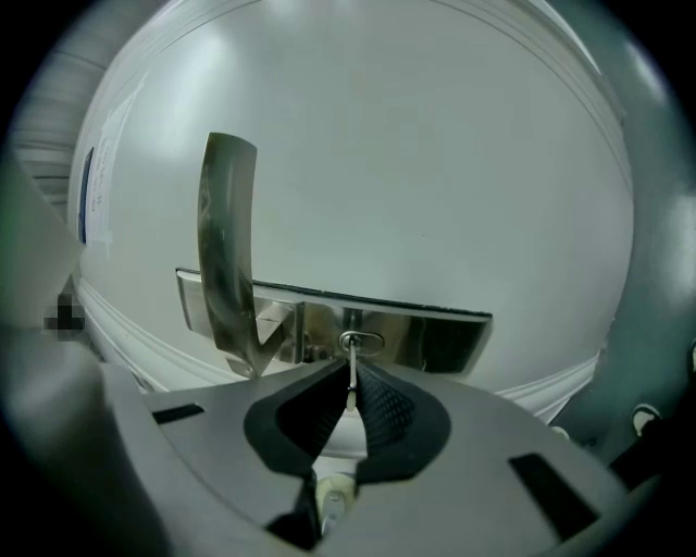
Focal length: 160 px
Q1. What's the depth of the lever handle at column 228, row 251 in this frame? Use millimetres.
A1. 57 mm, roughly.

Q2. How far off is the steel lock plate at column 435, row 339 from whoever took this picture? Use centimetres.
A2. Somewhere near 13.3 cm.

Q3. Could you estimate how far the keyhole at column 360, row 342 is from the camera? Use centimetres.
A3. About 13.6 cm.

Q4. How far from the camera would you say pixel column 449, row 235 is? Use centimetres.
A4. Close to 11.7 cm.

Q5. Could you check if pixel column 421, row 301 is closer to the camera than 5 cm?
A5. No.

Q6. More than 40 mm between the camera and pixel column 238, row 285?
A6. Yes.

